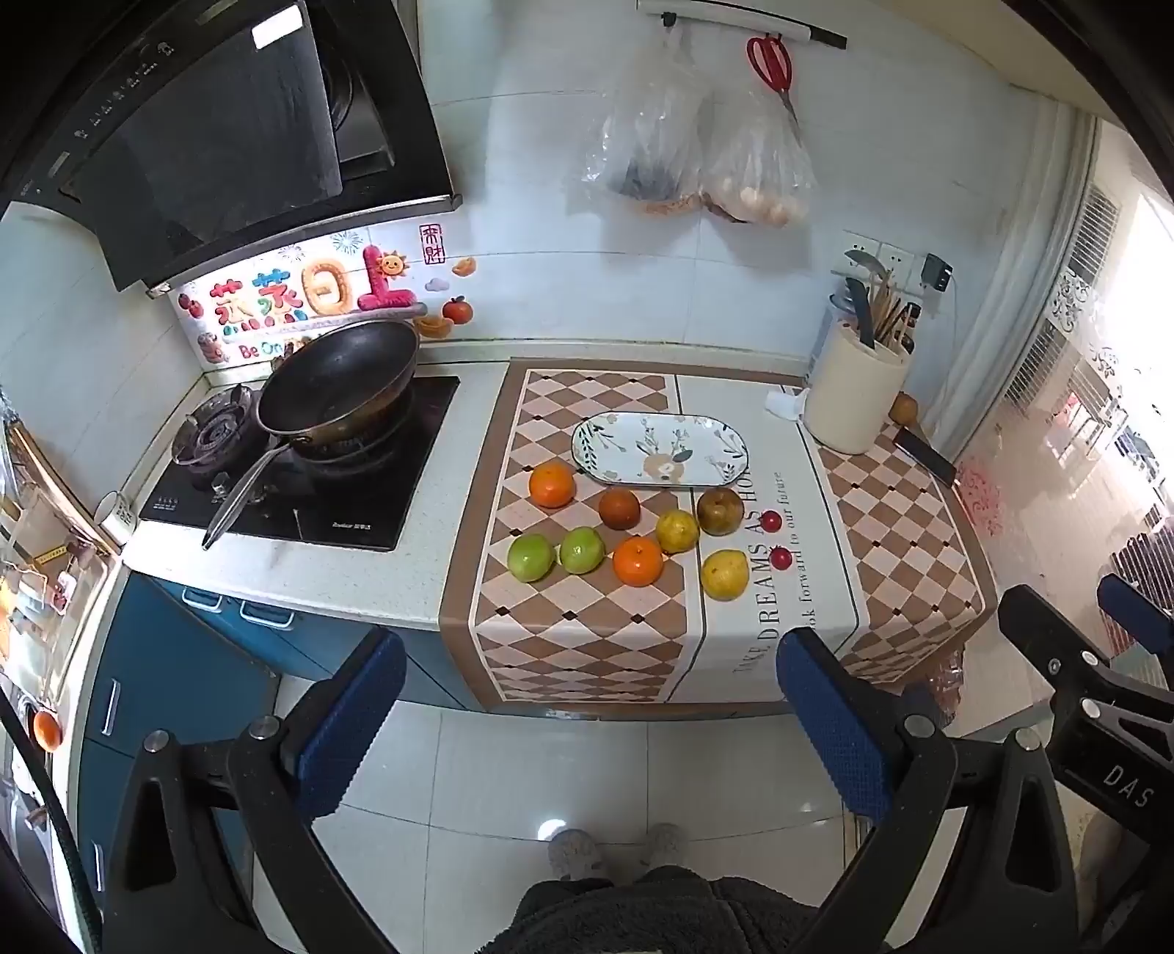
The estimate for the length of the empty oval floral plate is 11.1 in.
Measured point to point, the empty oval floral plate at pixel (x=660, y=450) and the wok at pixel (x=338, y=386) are 23.3 in apart.
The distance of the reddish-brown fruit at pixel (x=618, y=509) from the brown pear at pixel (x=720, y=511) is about 5.3 in.
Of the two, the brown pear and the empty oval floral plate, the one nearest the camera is the brown pear.
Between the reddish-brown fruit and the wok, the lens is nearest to the reddish-brown fruit.
